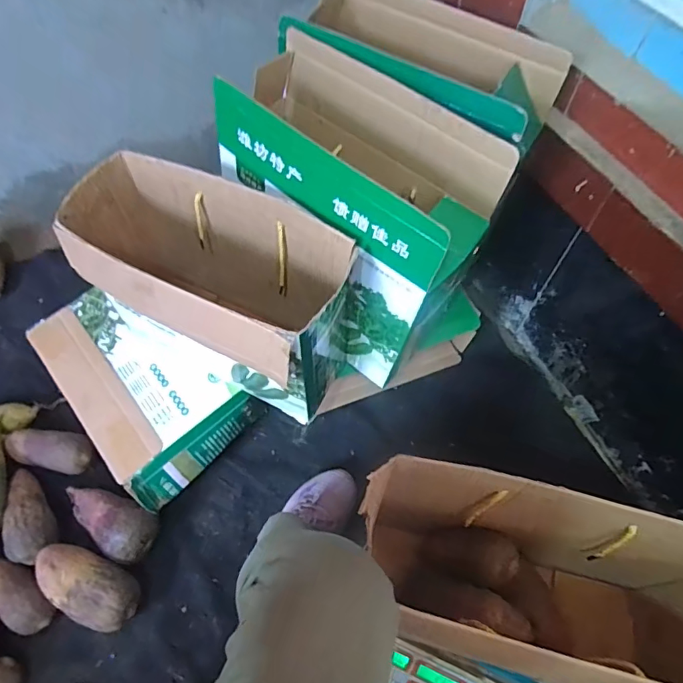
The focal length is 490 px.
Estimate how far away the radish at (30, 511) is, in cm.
78.1
